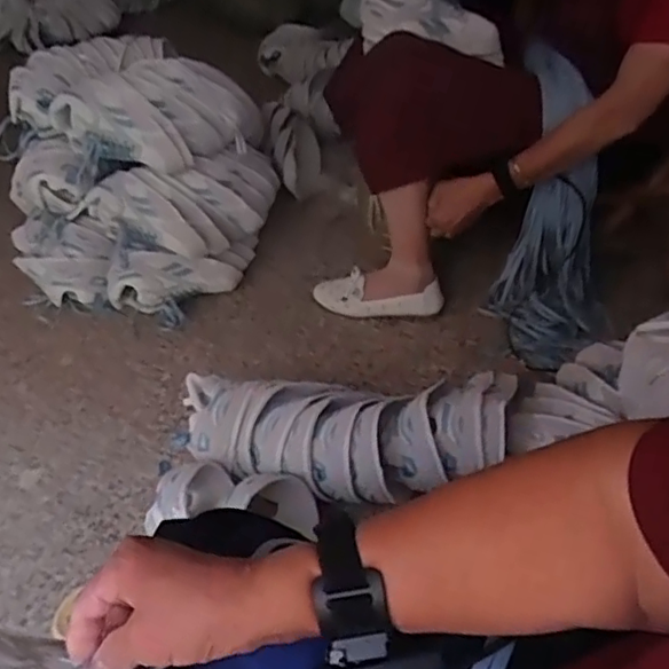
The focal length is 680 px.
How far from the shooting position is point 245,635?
34.2 cm

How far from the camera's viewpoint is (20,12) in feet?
7.380

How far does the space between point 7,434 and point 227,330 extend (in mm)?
392

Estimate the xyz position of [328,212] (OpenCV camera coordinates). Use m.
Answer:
(-0.014, -0.262, 1.464)

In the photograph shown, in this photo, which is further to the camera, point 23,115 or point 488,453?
point 23,115

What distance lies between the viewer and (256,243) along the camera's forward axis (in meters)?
1.389

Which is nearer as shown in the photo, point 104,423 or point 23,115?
point 104,423

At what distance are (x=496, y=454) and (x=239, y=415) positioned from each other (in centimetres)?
35.0

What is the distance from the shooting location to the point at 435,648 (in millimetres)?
358

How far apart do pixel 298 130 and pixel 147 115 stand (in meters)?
0.429

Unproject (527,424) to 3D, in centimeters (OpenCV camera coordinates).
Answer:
(26.8, 12.5, 95.3)

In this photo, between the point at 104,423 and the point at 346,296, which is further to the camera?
the point at 346,296

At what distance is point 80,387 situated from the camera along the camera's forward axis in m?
1.156

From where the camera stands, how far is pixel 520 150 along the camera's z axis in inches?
40.69

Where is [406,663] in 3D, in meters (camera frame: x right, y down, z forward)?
(0.037, 0.172, 0.358)

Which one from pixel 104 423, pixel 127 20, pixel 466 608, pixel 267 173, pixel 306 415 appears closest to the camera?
pixel 466 608

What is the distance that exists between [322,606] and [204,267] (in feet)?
3.250

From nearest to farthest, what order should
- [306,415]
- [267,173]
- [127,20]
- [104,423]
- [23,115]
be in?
[306,415]
[104,423]
[23,115]
[267,173]
[127,20]

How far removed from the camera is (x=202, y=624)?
34.0cm

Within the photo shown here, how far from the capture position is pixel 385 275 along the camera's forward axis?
1223 mm

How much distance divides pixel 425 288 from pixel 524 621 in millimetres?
917

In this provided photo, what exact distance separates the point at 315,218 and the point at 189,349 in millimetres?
432

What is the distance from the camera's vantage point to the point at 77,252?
1264mm
